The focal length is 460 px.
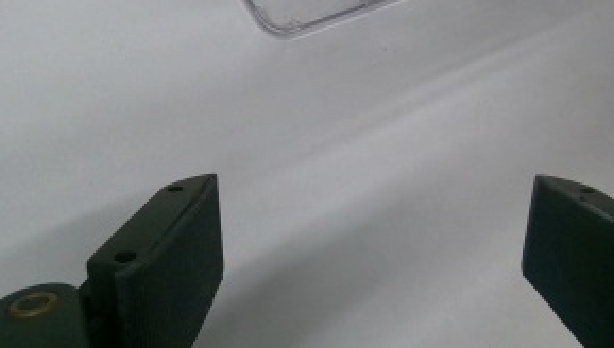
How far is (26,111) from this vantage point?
133 mm

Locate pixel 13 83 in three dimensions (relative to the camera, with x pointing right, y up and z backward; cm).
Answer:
(-8.1, 2.5, -13.5)

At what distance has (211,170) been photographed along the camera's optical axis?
140 mm

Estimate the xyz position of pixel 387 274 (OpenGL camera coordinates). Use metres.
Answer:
(0.026, -0.032, -0.142)

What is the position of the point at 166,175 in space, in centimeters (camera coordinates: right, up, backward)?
(-4.0, -0.1, -13.7)

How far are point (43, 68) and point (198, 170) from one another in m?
0.052

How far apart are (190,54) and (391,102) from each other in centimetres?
7.1

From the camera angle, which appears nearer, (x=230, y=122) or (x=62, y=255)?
(x=62, y=255)

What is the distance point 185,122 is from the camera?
0.144m

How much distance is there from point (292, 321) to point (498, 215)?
0.277 ft

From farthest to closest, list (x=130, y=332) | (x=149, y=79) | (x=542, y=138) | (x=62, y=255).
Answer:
(x=542, y=138)
(x=149, y=79)
(x=62, y=255)
(x=130, y=332)

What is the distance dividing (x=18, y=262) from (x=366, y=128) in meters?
0.108

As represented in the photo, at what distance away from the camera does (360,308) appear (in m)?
0.136

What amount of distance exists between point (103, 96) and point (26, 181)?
32 millimetres

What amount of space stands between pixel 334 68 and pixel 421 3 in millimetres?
55

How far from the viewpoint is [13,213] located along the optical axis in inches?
4.83

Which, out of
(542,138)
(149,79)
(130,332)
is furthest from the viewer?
(542,138)

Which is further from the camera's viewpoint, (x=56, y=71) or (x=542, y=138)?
(x=542, y=138)

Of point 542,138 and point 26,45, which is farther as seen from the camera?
point 542,138

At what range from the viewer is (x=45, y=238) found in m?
0.122

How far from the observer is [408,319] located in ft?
0.453

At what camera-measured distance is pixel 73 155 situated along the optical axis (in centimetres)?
13.2

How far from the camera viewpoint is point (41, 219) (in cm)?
12.4
